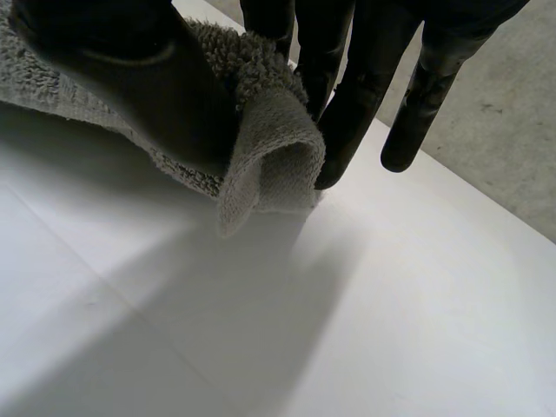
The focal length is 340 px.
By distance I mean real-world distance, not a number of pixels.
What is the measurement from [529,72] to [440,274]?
0.385 m

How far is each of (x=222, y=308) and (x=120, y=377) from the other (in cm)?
5.0

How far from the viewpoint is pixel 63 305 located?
0.408ft

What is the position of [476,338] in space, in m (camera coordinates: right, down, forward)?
(0.133, 0.088, 0.224)

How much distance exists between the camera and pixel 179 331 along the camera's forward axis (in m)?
0.138

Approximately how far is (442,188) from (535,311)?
0.628ft

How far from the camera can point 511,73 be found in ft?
1.576

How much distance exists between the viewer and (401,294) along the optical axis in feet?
0.737

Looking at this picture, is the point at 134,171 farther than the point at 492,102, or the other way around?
the point at 492,102

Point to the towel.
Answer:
(269, 147)

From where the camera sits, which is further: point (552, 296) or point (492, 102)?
point (492, 102)

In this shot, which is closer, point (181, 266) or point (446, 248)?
point (181, 266)

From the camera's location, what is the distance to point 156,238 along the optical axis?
167 millimetres

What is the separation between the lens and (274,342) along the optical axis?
155 mm

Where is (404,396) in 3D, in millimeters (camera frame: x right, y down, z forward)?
(62, 92, 164)

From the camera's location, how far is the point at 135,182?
187 millimetres

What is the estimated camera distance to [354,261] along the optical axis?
22.8 cm

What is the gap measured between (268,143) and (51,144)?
0.489 feet
